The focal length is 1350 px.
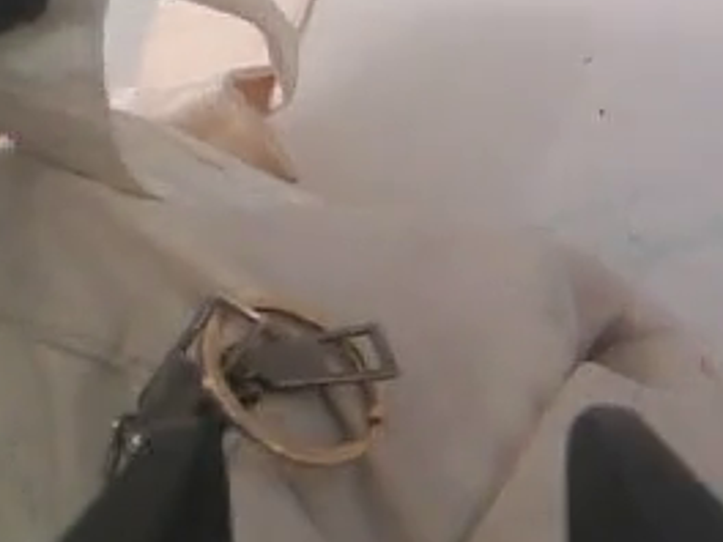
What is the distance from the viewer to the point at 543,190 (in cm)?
43.8

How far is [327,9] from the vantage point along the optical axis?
0.498 m

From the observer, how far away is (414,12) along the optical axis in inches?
19.26

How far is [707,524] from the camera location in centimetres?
9.7

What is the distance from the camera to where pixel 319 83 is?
48.0cm

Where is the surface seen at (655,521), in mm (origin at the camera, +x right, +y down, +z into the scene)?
(21, 17, 96)

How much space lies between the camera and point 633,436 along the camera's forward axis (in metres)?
0.108

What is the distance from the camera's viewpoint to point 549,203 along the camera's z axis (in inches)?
17.10

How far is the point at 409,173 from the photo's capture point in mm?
451

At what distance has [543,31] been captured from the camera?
473 millimetres

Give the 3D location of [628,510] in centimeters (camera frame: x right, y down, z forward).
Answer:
(1.9, 1.7, 9.8)

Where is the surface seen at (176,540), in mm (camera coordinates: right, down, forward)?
(-13, 19, 99)
